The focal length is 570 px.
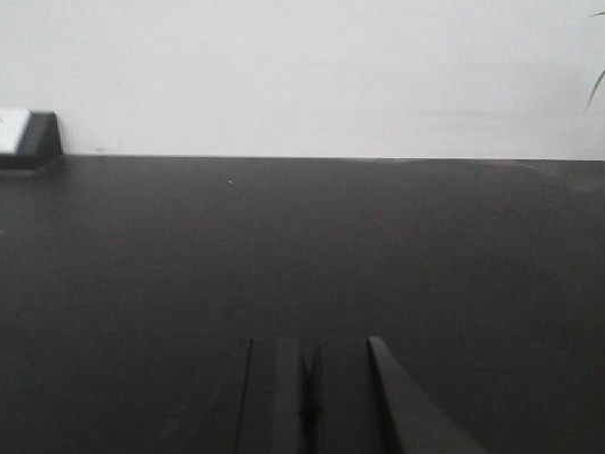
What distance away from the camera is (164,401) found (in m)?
0.381

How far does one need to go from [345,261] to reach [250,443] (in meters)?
0.489

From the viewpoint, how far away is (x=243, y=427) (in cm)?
8.9

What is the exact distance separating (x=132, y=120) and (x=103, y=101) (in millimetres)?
50

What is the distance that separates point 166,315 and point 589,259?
42.3 cm

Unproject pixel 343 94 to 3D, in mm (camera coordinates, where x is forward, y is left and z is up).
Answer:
(873, -62, 204)

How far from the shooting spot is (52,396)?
386 millimetres

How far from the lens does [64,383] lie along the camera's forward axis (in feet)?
1.304

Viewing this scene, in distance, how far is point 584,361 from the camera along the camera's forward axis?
16.78 inches

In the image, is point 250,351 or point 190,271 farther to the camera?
point 190,271

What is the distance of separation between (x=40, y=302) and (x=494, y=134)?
0.696 meters

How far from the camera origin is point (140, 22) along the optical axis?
0.833 metres

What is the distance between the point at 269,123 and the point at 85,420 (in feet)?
1.987

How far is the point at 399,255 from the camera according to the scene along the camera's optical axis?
586 millimetres

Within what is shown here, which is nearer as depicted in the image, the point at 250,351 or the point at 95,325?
the point at 250,351

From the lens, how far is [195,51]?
0.848m

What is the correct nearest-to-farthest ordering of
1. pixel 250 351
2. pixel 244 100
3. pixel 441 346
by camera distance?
pixel 250 351
pixel 441 346
pixel 244 100

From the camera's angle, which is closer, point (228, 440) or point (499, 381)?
point (228, 440)

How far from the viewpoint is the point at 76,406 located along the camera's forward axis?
37.7 centimetres

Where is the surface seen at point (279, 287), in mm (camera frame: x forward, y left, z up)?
(521, 22, -55)

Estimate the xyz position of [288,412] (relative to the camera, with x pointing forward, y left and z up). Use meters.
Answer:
(0.092, 0.002, -0.030)

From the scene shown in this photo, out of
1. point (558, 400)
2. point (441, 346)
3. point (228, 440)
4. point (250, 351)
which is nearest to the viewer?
point (228, 440)

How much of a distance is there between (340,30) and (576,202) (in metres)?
0.405
